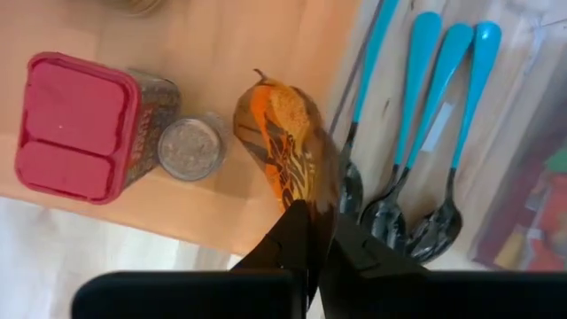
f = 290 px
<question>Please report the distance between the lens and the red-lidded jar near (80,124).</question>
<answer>Approximately 124 mm.</answer>
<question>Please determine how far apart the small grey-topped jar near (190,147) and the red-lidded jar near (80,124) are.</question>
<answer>Approximately 52 mm.</answer>
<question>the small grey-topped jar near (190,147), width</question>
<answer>Approximately 37 mm.</answer>
